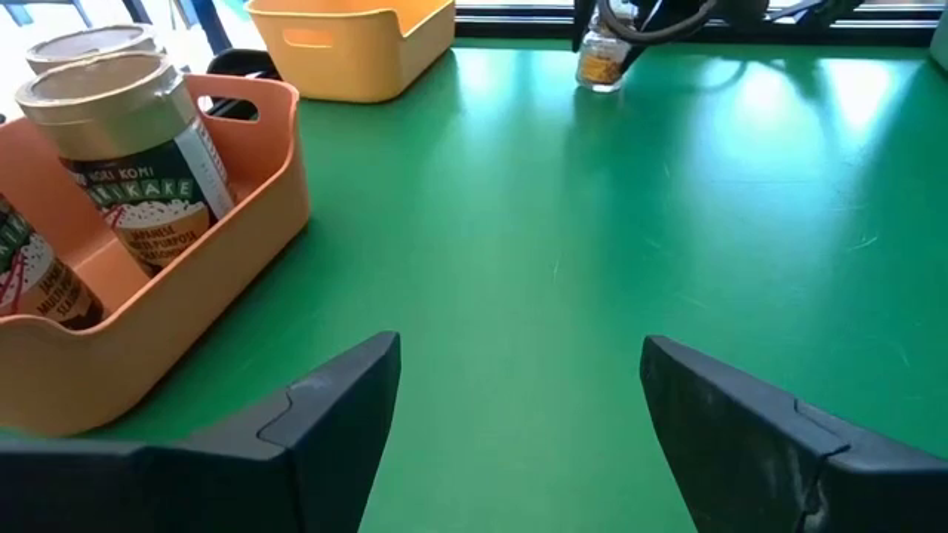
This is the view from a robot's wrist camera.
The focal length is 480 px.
[request] Would the tan-lidded jar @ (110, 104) be in the half of this photo touching the neighbouring image if the neighbour went on the right?
[reply] no
[request] Which way should the gripper move sideways to back away from the tan-lidded jar, right or left, from the camera's view?
[reply] right
